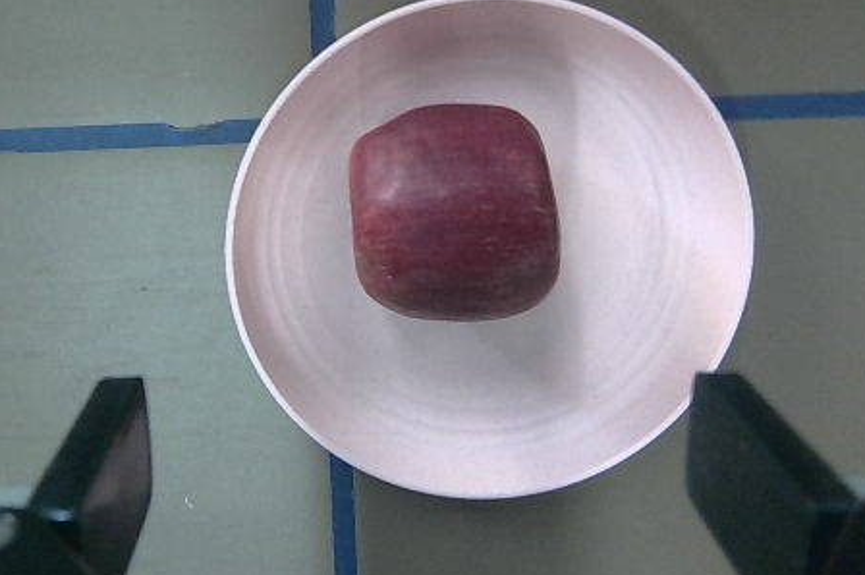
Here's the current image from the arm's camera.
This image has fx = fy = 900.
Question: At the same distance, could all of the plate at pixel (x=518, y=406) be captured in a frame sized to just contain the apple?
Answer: no

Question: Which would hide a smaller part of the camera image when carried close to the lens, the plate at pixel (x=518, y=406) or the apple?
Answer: the apple

